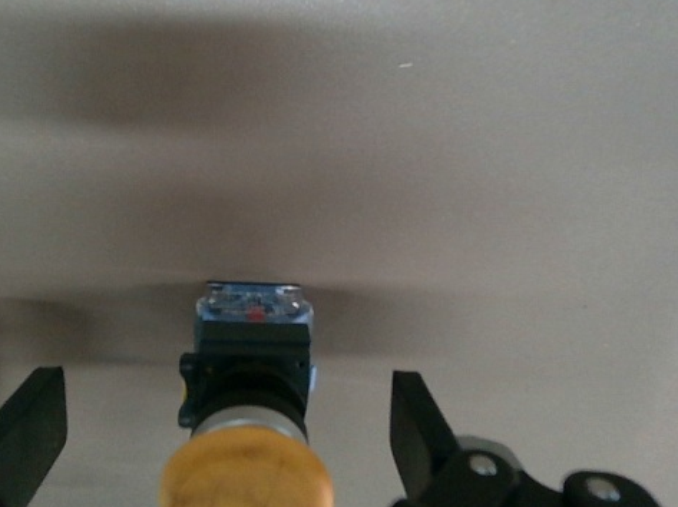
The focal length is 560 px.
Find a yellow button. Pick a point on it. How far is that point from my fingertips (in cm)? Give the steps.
Where the fingertips would meet: at (233, 385), depth ≈ 16.4 cm
Yellow button: at (247, 470), depth ≈ 11.5 cm
Ahead = object depth − fingertip depth = 11.5 − 16.4 = -4.9 cm
Right of the fingertips ≈ 0.6 cm
Down from the fingertips ≈ 0.0 cm
Straight-line distance = √(ahead² + right² + down²) = √((-4.9)² + 0.6² + 0.0²) = 4.9 cm
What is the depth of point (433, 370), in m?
0.203
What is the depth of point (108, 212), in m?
0.177
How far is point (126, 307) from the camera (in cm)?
18.8
